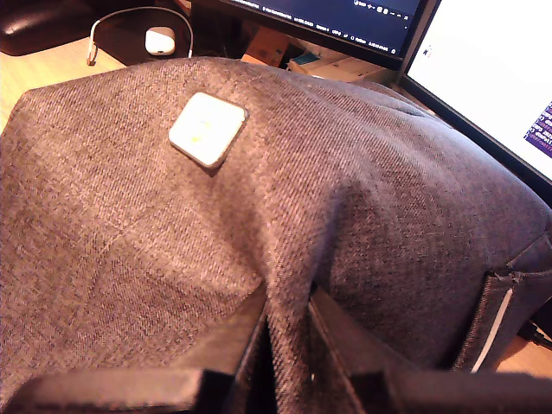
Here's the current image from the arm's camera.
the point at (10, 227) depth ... 0.240 metres
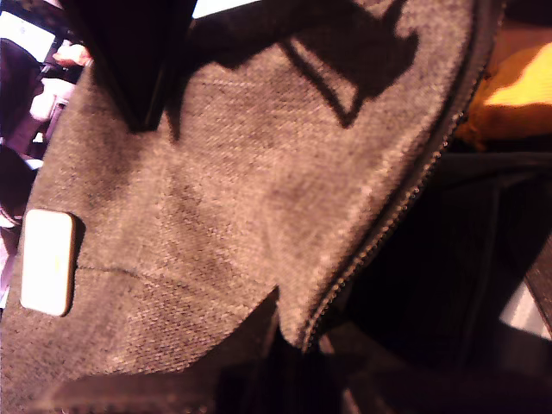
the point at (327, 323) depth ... 0.100 metres
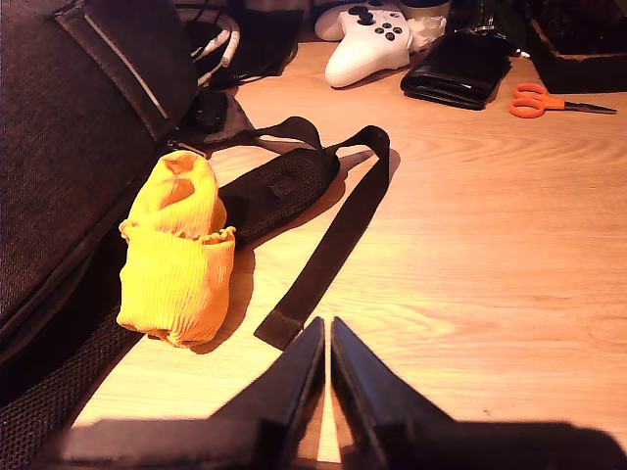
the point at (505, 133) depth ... 0.409 metres
